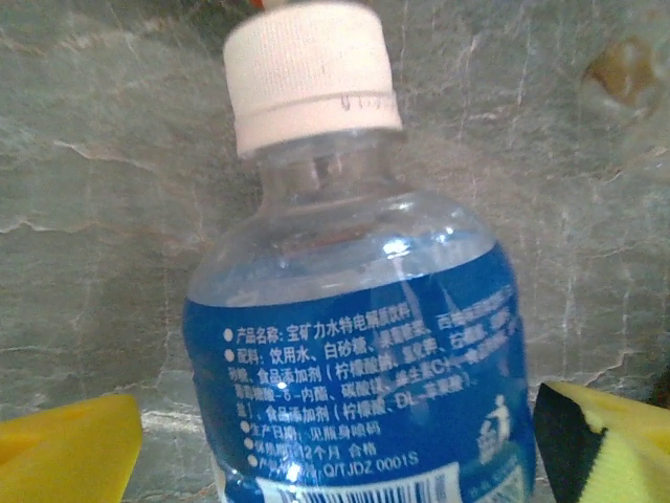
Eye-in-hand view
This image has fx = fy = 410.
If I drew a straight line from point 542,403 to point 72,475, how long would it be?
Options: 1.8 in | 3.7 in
3.7 in
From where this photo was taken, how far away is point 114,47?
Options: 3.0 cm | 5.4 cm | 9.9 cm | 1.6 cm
9.9 cm
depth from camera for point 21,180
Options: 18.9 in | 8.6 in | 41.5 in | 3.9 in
3.9 in
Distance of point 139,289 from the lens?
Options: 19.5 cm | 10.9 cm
10.9 cm
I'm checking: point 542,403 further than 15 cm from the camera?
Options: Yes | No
No
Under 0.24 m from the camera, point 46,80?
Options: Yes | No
Yes
